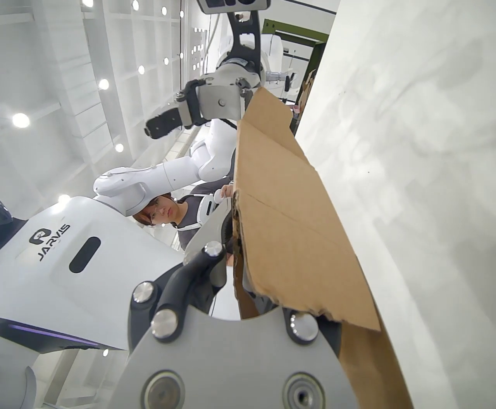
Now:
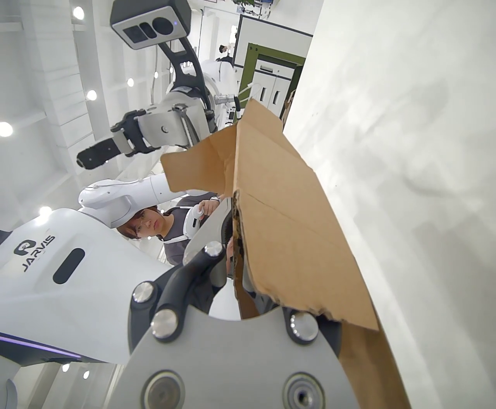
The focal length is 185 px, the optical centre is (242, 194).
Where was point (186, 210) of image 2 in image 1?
[200, 197]
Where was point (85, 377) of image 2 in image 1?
[104, 355]
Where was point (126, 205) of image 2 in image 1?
[141, 193]
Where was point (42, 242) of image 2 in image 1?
[58, 231]
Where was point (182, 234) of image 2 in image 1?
[196, 221]
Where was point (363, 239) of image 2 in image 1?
[401, 233]
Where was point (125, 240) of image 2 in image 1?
[139, 228]
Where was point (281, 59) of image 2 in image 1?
[300, 37]
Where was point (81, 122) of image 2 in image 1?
[95, 111]
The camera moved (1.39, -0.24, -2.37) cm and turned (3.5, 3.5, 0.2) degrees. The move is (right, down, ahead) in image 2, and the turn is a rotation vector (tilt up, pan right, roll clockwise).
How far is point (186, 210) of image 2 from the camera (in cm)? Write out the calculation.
Same point in image 1: (200, 197)
Lens distortion: small
With the camera's turn undone = (200, 197) rotated by (-3.5, -3.5, -0.2) degrees = (188, 209)
Disparity in x = 188 - 186 = 2 px, too small to triangulate
Estimated depth ≈ 103.3 cm
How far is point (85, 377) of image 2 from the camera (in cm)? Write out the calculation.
Same point in image 1: (104, 355)
Lens distortion: too large to triangulate
Estimated depth ≈ 332.0 cm
